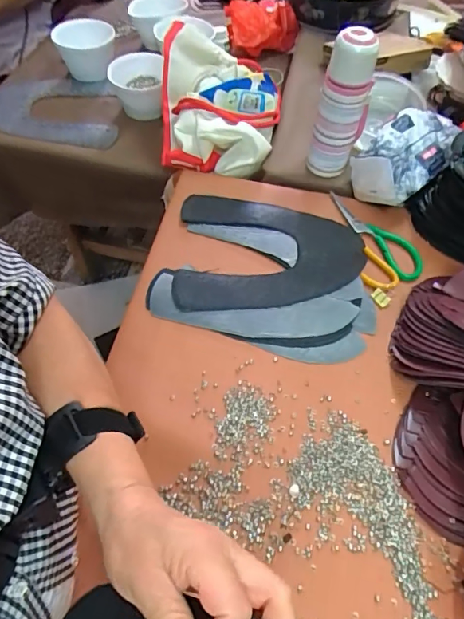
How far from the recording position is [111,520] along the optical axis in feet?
0.939

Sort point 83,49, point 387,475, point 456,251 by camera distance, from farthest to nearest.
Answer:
1. point 83,49
2. point 456,251
3. point 387,475

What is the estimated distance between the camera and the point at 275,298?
0.627 m

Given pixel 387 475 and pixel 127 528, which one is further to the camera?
pixel 387 475

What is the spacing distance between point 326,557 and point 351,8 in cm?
99.1

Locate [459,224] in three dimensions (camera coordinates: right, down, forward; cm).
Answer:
(31.6, -11.8, 64.2)

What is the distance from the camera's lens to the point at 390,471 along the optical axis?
51.4 cm

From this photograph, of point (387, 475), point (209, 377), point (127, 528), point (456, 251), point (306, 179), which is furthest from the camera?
point (306, 179)

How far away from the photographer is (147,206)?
0.884 m

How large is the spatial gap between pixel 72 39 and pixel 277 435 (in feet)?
2.940

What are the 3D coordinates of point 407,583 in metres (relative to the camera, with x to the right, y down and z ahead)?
(0.174, 0.271, 0.458)

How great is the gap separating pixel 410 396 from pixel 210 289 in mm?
289

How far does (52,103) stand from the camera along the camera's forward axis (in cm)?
94.3

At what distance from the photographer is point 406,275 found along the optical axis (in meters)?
0.661

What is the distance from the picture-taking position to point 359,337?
60.5 centimetres

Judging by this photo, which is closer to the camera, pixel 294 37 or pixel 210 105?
pixel 210 105

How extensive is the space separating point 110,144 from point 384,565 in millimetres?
797

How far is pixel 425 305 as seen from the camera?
1.941 feet

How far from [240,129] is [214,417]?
1.479 feet

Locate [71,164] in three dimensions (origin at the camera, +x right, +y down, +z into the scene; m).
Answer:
(-0.298, -0.268, 0.856)

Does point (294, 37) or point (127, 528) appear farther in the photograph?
point (294, 37)

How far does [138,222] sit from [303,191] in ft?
1.136

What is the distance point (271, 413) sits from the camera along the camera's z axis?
550 mm
